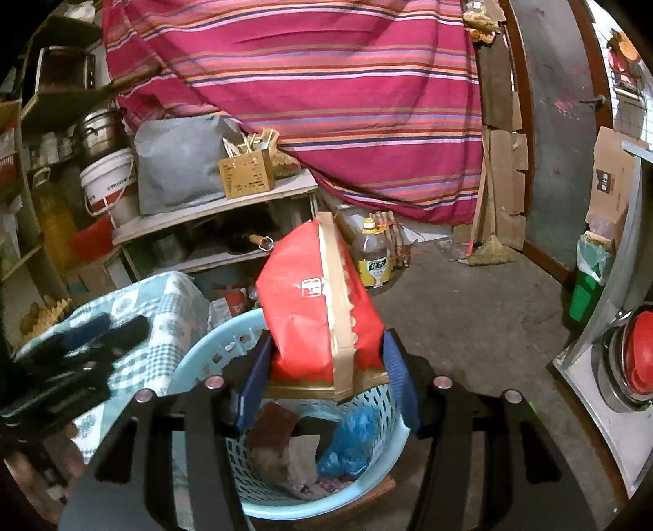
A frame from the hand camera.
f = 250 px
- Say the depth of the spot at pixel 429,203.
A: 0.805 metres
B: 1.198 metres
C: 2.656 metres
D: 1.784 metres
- B: 1.198 metres
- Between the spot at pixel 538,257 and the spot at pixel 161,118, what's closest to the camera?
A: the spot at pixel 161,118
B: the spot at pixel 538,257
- A: the spot at pixel 161,118
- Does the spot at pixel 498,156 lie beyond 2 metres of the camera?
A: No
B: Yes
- A: No
